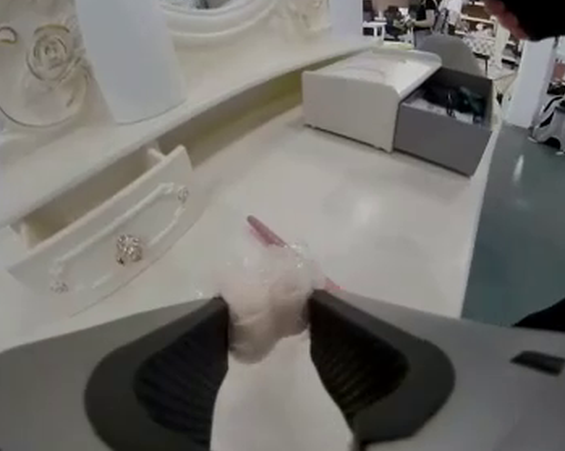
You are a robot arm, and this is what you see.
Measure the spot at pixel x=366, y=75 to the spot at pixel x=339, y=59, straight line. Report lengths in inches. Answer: Estimated: 5 inches.
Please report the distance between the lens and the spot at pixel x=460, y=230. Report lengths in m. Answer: I'd estimate 0.21 metres.
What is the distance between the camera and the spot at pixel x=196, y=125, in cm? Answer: Approximately 34 centimetres.
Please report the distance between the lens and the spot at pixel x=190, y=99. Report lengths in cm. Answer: Estimated at 24 centimetres.
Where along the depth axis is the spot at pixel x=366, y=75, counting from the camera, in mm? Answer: It's 297 millimetres away.
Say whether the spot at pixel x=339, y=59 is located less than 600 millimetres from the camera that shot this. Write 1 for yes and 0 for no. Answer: 1
